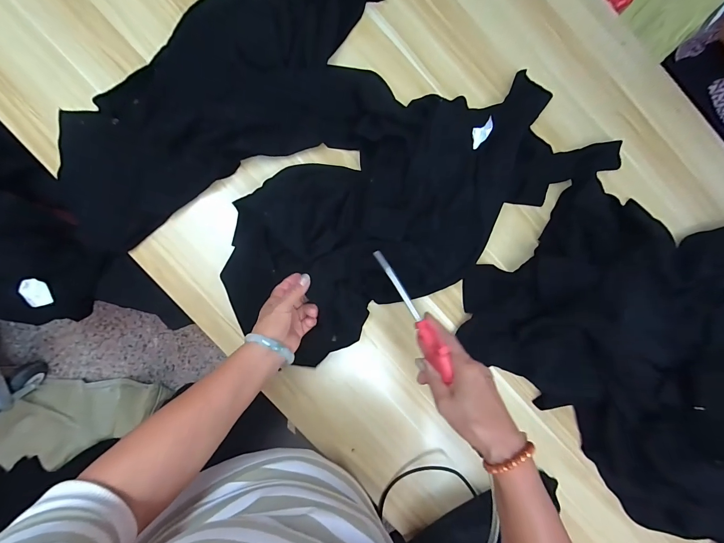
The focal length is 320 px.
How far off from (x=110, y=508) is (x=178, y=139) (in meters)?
0.469

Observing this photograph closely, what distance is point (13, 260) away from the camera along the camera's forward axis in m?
0.563

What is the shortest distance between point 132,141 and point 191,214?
0.131 meters

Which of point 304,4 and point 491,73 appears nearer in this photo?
point 304,4

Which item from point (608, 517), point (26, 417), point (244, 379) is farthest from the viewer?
point (26, 417)

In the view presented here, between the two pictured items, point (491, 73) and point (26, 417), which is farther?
point (26, 417)

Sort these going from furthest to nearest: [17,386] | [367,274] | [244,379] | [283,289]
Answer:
[17,386] > [367,274] > [283,289] > [244,379]

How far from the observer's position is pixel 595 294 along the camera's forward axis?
51.0cm

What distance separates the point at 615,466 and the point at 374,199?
0.586 m

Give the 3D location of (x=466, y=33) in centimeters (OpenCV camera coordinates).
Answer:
(20.7, -47.4, 63.5)

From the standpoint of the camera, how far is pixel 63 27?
507mm

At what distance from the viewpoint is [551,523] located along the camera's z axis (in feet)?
0.986

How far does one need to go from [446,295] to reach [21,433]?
1.555 m

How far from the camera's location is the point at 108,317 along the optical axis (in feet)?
3.874

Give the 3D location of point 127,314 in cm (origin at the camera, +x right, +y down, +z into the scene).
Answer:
(-86.1, 15.7, 117.0)

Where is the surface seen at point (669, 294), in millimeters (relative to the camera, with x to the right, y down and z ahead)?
(557, 42, 577)

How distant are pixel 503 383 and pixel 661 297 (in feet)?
1.031

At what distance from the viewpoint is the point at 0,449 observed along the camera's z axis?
1113mm

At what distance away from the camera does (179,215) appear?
0.519 meters

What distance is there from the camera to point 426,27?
613 millimetres

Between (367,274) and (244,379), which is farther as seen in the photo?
(367,274)

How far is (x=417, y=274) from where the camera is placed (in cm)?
56.3

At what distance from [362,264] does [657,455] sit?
54.2 centimetres
